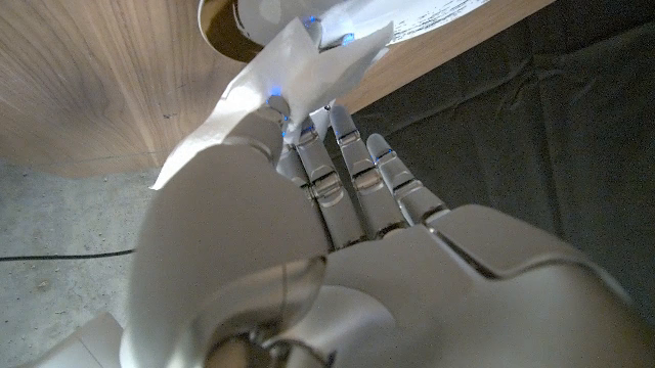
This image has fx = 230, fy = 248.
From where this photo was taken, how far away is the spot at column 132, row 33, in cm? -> 20.3 cm
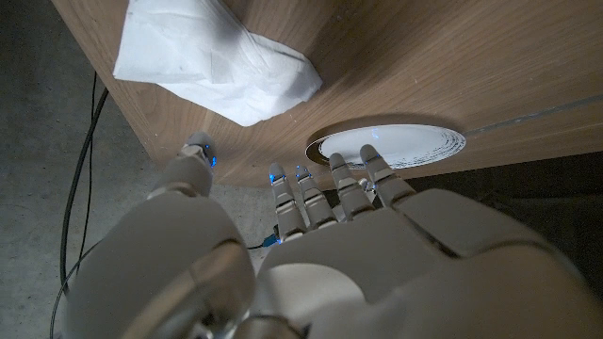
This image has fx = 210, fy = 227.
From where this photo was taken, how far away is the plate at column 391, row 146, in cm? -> 39.5 cm
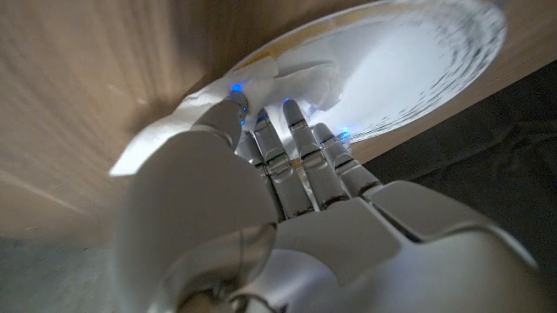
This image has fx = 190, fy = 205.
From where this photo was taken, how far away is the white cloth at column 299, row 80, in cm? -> 12.9 cm
